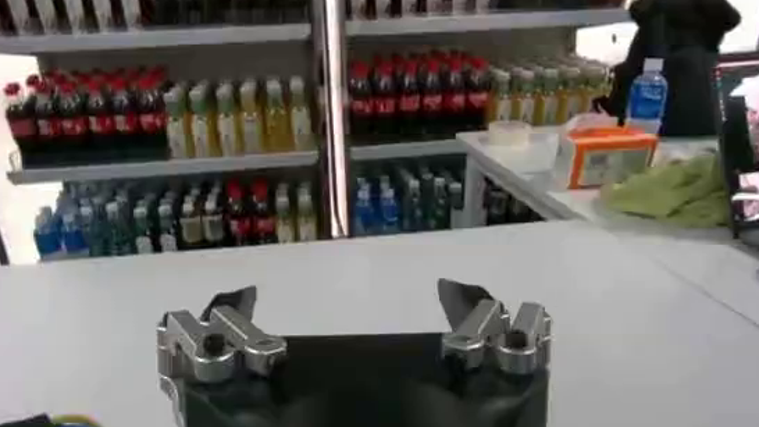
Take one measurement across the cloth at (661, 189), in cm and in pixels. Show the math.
Real size ≈ 8.6 cm
Endpoints: (657, 166), (669, 222)
Apparent size = √((669 − 657)² + (222 − 166)²) = 57 px
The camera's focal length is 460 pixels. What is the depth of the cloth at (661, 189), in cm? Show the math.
Distance = focal length × real size ÷ apparent size = 460 × 8.6 ÷ 57 = 69.4 cm
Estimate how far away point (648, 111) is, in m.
0.911
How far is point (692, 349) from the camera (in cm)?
42.2
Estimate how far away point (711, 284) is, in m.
0.522
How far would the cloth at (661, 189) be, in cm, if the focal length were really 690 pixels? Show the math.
Distance = focal length × real size ÷ apparent size = 690 × 8.6 ÷ 57 = 104.1 cm
